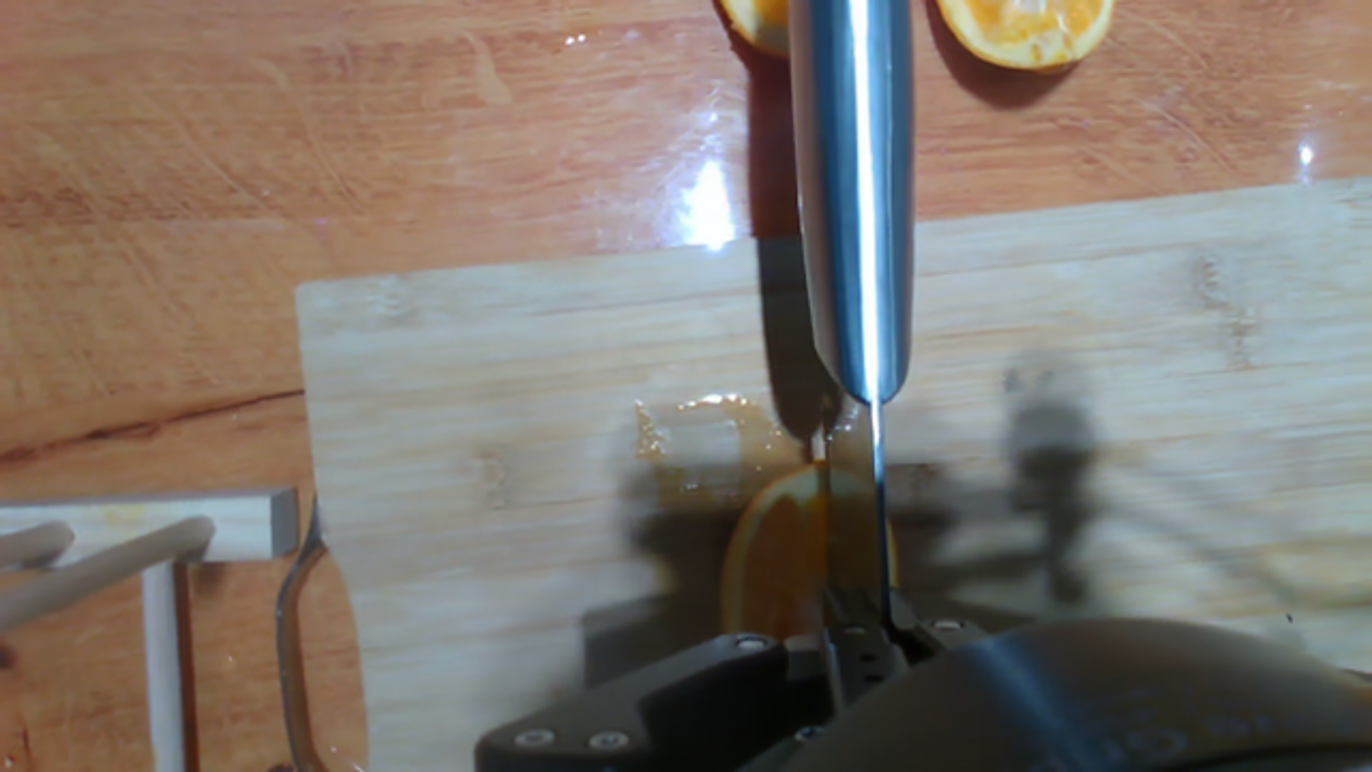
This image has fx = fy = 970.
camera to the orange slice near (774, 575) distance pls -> approximately 27.0 cm
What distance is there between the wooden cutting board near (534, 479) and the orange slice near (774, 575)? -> approximately 7.8 cm
